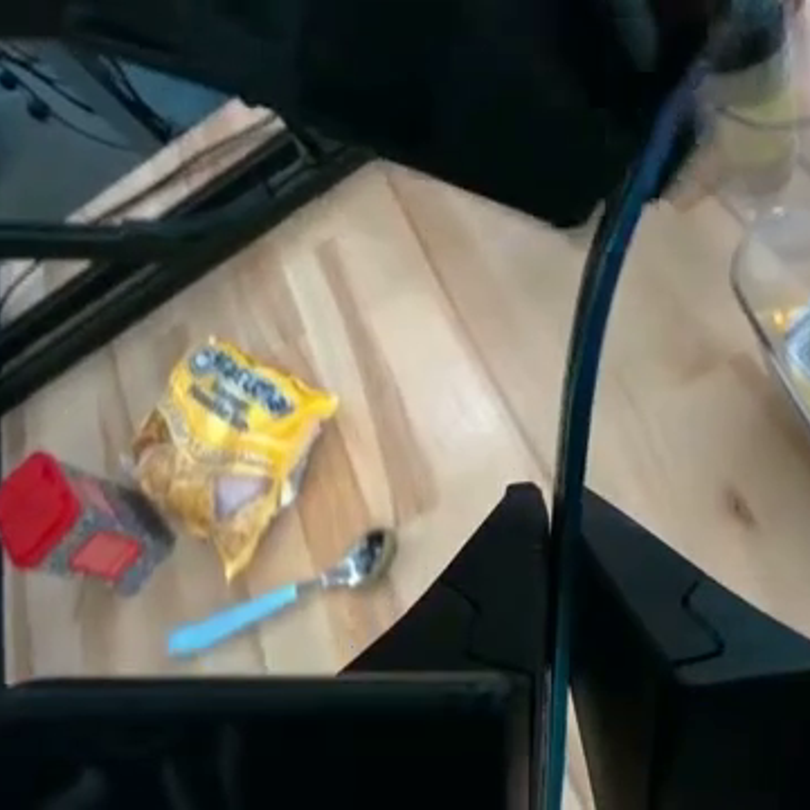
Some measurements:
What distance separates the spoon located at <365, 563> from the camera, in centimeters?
About 39.3 cm.
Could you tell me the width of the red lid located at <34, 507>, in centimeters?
About 4.7 cm.
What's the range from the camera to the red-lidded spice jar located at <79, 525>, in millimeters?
About 402 mm.
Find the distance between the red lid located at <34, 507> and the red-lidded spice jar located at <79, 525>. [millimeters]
About 29 mm.
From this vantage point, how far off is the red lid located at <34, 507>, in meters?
About 0.405 m.
